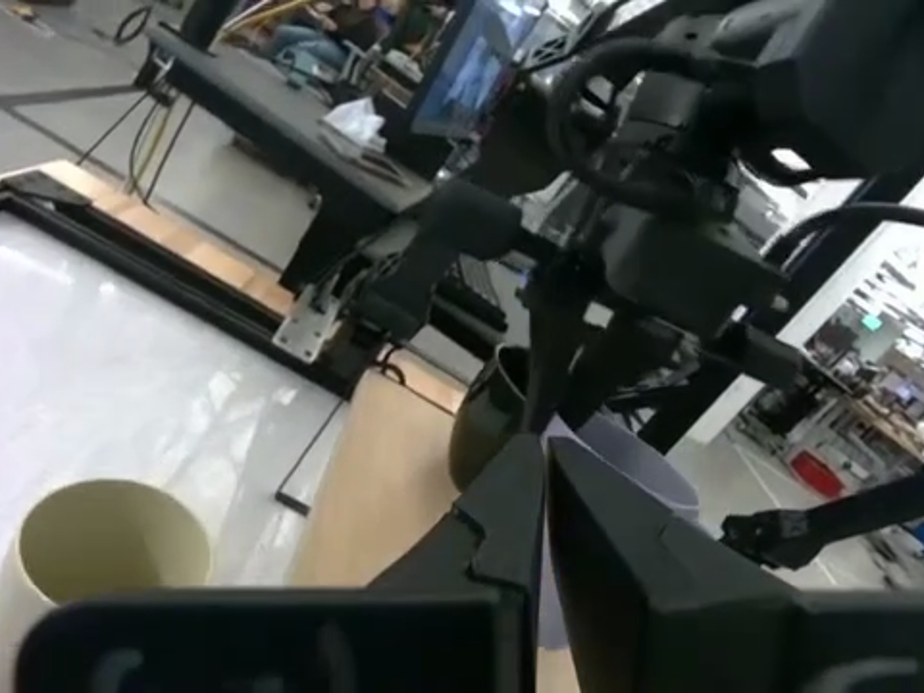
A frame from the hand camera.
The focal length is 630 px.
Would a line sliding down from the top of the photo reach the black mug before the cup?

yes

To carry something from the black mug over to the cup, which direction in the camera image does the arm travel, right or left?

left

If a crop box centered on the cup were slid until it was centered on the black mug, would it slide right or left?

right

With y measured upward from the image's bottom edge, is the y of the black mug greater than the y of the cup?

yes

